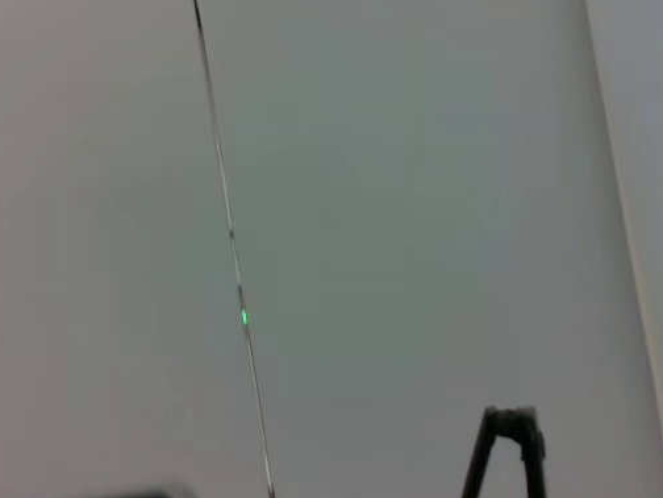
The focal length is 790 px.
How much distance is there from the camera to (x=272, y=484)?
2.543 feet

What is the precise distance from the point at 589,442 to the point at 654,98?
0.353 meters

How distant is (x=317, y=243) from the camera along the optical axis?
0.795 meters

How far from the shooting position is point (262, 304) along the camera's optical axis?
783 mm

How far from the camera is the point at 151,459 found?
0.758 metres

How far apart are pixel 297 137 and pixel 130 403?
30.5cm

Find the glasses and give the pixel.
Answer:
[470,488]

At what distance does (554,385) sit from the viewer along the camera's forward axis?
830mm

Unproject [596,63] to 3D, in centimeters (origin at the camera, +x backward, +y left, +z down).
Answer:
(-84.3, -27.8, -19.4)

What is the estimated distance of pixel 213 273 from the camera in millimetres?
777

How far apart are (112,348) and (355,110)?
33.5 cm

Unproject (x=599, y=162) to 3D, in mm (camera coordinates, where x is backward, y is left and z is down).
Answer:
(-847, -283, -91)

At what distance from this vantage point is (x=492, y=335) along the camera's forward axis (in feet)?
2.694

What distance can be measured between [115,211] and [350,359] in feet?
0.889

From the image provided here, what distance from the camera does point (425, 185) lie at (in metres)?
0.816
